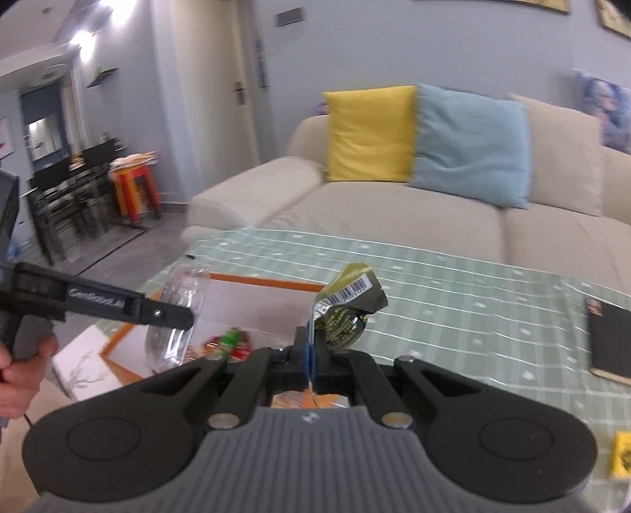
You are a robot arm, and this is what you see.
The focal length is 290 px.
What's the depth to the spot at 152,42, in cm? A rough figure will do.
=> Roughly 161 centimeters from the viewpoint.
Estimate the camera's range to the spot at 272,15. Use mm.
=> The depth is 1225 millimeters.
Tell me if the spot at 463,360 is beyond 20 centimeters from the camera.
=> yes
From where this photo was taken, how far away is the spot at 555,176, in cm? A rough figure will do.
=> 74 centimeters.
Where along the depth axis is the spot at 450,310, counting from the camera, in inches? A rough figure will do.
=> Somewhere near 19 inches.
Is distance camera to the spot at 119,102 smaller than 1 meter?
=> no
